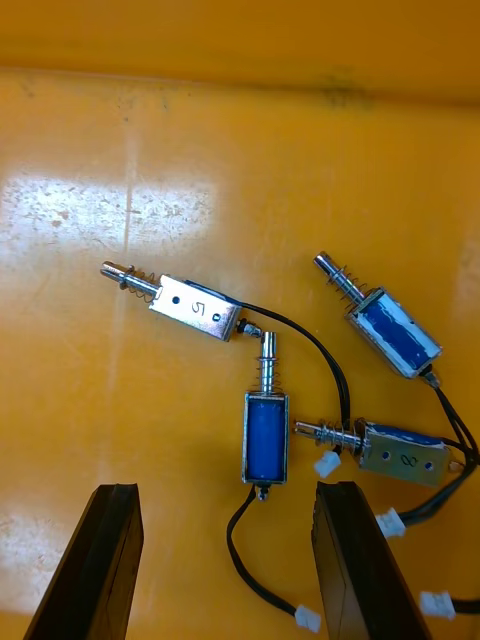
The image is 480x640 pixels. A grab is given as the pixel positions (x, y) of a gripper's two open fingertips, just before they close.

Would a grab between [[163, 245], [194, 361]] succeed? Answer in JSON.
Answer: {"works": true}

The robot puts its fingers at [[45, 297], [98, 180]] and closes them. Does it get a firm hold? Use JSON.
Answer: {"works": false, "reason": "misses"}

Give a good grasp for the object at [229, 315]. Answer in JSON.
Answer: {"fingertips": [[153, 339], [189, 247]]}

